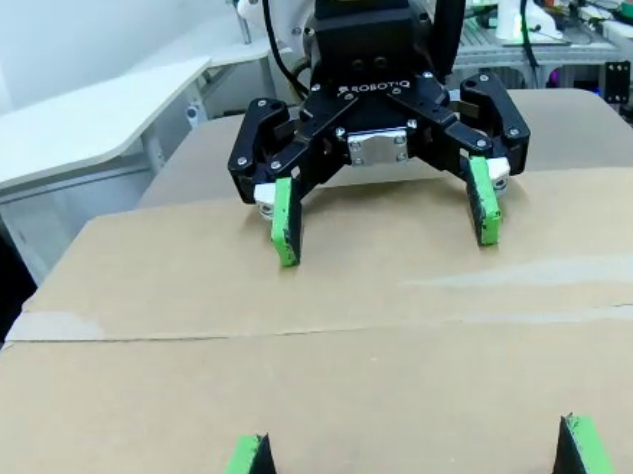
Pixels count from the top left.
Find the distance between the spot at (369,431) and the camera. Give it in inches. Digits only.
6.2
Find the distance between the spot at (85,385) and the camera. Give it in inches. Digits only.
7.8
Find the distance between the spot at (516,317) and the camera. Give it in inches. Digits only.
7.4
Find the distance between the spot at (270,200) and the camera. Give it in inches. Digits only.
9.7
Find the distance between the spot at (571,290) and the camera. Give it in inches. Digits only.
7.7
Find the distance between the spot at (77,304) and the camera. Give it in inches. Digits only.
9.8
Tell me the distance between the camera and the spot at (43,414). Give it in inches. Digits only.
7.4
